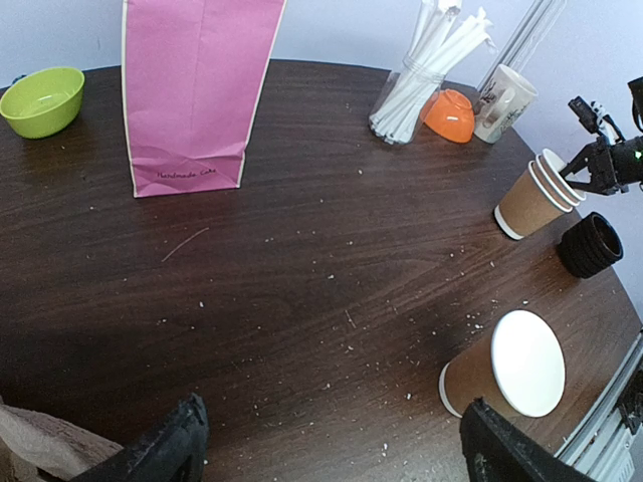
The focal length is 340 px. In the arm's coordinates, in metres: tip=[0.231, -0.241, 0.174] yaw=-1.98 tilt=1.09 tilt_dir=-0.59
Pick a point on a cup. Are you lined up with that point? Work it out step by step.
Cup: pixel (514, 369)
Spot straight below the gripper: (264, 443)
Error right in the picture ≈ 0.164 m
Error up in the picture ≈ 0.043 m
Picture right, in the arm's axes = (cos(yaw), sin(yaw)) = (cos(-1.98), sin(-1.98)) = (-0.398, -0.917)
Picture up, in the arm's axes = (-sin(yaw), cos(yaw)) = (0.917, -0.398)
Move = error right × picture right + error up × picture up = 0.164 × (-0.398, -0.917) + 0.043 × (0.917, -0.398) = (-0.026, -0.168) m
New position = tip + move = (0.231, -0.241) + (-0.026, -0.168) = (0.205, -0.409) m
Distance to move = √((-0.026)² + (-0.168)²) = 0.170 m
Lined up (within 0.02 m)? 0.170 ≥ 0.02, so no
